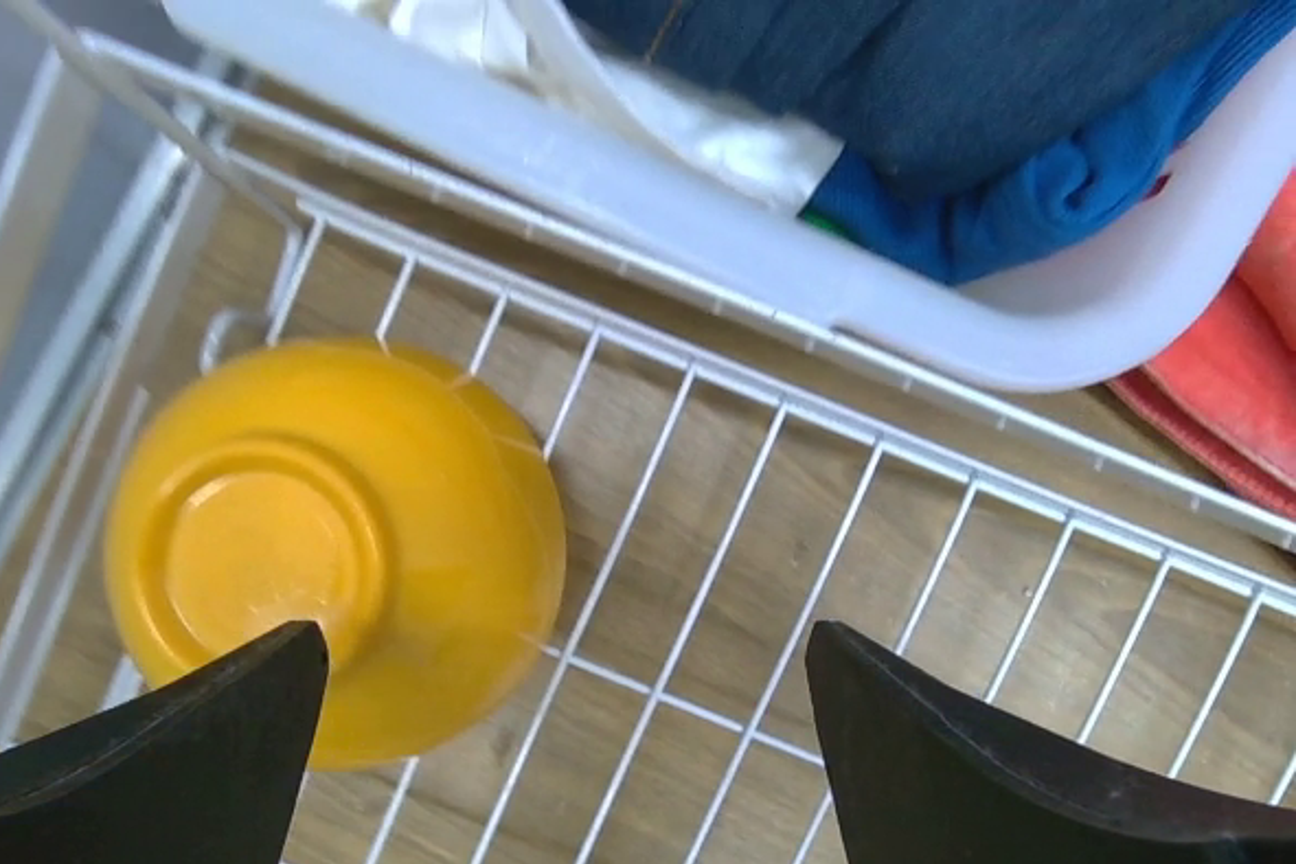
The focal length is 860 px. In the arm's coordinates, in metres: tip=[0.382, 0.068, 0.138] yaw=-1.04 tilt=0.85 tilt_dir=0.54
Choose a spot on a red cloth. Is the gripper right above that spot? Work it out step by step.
Red cloth: at (1220, 389)
Going straight down, the gripper lands at: (584, 588)
Offset right in the picture ≈ 0.176 m
Offset up in the picture ≈ 0.058 m
Picture right, in the arm's axes = (cos(yaw), sin(yaw)) = (cos(-1.04), sin(-1.04)) = (0.506, -0.862)
Picture up, in the arm's axes = (-sin(yaw), cos(yaw)) = (0.862, 0.506)
Move = offset right × picture right + offset up × picture up = 0.176 × (0.506, -0.862) + 0.058 × (0.862, 0.506) = (0.139, -0.122) m
Target = tip + move = (0.382, 0.068) + (0.139, -0.122) = (0.521, -0.054) m
Distance to move = √(0.139² + (-0.122)²) = 0.185 m
Lined up (within 0.02 m)? 0.185 ≥ 0.02, so no
